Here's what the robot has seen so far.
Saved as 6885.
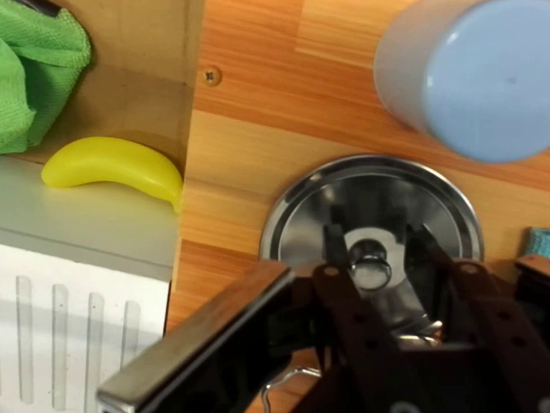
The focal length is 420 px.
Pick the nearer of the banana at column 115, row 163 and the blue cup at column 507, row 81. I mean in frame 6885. blue cup
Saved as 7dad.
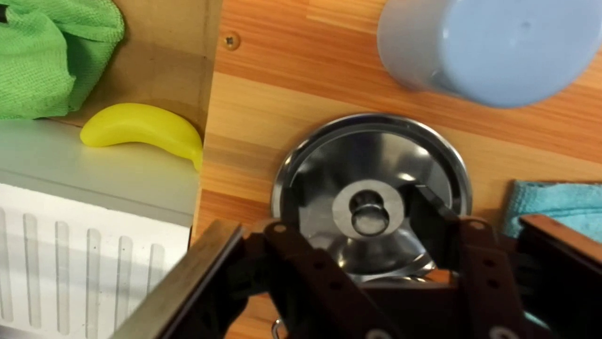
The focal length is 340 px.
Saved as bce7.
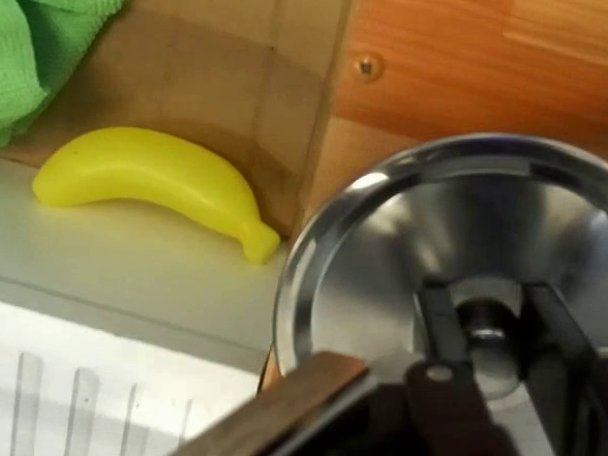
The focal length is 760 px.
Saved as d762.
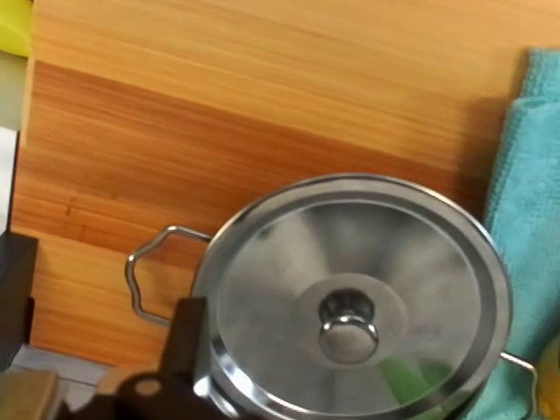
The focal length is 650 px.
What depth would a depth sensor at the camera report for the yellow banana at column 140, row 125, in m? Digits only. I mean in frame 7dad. 0.257
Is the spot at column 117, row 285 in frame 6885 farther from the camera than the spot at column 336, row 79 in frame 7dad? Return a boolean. true
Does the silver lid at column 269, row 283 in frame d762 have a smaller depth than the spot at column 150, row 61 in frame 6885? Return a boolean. true
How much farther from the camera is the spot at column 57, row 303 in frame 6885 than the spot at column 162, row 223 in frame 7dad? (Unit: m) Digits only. 0.032
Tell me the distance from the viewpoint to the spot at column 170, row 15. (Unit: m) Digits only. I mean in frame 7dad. 0.244
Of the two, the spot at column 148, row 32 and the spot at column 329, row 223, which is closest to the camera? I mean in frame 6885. spot at column 329, row 223
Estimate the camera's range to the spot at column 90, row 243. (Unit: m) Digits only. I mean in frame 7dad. 0.199
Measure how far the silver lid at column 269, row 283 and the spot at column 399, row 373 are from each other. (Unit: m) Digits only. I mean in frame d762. 0.049
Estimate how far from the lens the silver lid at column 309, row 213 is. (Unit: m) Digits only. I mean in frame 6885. 0.177
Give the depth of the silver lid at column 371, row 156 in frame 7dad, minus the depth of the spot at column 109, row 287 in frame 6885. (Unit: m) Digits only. -0.052
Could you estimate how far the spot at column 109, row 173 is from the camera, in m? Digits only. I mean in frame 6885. 0.284
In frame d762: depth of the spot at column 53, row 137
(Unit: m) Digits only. 0.222
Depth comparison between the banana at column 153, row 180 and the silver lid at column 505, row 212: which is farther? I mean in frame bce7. banana
